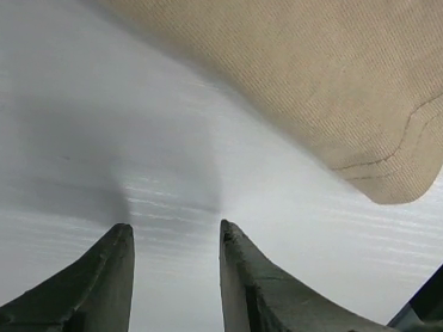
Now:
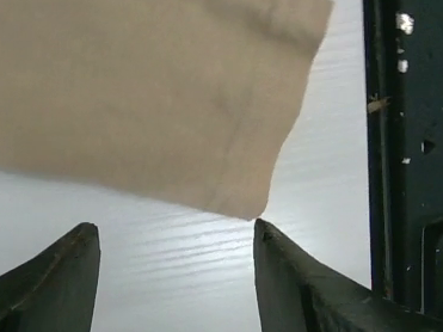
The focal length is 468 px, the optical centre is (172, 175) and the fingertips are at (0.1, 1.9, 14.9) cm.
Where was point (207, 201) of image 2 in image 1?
[349, 164]
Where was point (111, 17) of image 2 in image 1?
out of view
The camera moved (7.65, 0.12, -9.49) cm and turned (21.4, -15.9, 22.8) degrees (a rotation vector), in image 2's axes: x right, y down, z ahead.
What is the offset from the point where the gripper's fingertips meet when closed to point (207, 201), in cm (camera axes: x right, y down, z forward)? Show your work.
Match in image 1: (349, 164)
Lens distortion: small
Corrected for the turn = (349, 164) rotated by (-21.4, 15.9, -22.8) degrees = (543, 241)
Parallax in x = 543 - 207 = 336 px
Pixels from centre = 543 - 172 = 371 px
Depth = (focal length * move right - pixels from centre * move ahead) / parallax = (468 * 7.65 - 371 * (-9.49)) / 336 = (3580.2 - (-3520.79)) / 336 = 7100.99 / 336 = 21.1 cm
Right of the camera = (x - centre x) * depth / focal length = (207 - 172) * 21.1 / 468 = 1.6 cm
Down from the camera = (y - centre y) * depth / focal length = (201 - 175) * 21.1 / 468 = 1.2 cm
Offset = (right, down, depth) - fingertips = (1.6, 1.2, 21.1) - (0.1, 1.9, 14.9) = (1.5, -0.7, 6.2) cm
Between the fingers? no
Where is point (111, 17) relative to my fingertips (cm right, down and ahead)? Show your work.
Match in image 1: out of view, so can't triangulate
Depth by eye: about 19.3 cm
Right of the camera = (x - centre x) * depth / focal length = (111 - 172) * 19.3 / 468 = -2.5 cm
Down from the camera = (y - centre y) * depth / focal length = (17 - 175) * 19.3 / 468 = -6.5 cm
Offset = (right, down, depth) - fingertips = (-2.5, -6.5, 19.3) - (0.1, 1.9, 14.9) = (-2.6, -8.4, 4.4) cm
Between the fingers? no
